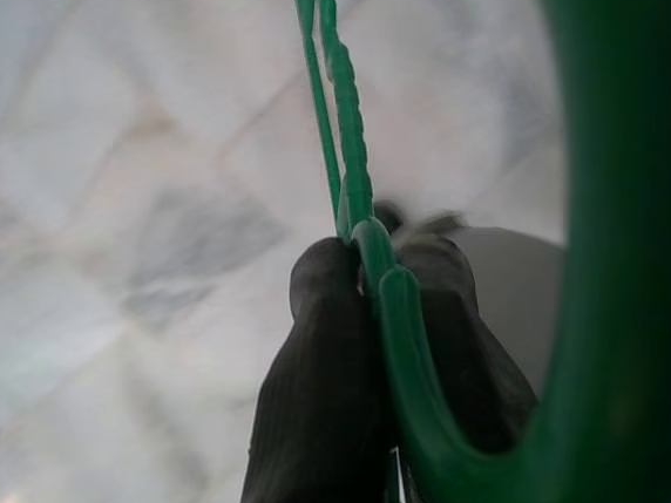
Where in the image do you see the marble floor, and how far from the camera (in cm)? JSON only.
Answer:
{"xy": [104, 233], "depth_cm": 61.7}

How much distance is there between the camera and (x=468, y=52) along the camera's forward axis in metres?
0.550

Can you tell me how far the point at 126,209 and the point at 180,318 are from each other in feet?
0.520

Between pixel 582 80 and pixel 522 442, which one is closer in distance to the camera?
pixel 522 442

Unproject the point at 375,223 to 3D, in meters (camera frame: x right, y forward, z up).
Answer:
(0.008, 0.099, 0.006)

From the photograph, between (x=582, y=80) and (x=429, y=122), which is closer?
(x=582, y=80)

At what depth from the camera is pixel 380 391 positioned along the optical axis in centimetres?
6.4

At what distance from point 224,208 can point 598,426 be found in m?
0.573

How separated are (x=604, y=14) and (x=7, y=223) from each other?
0.729 meters

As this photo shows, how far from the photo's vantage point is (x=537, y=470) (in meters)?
0.060

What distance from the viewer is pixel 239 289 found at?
61.6 cm

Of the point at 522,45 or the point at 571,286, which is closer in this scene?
the point at 571,286

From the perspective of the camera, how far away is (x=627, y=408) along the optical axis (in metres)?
0.060

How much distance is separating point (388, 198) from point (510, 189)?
0.148m

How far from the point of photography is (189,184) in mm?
599

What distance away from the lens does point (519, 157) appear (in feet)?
1.852

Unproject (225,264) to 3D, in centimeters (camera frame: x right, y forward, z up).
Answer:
(-14.2, 61.2, -1.7)

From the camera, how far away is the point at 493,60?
0.550 meters
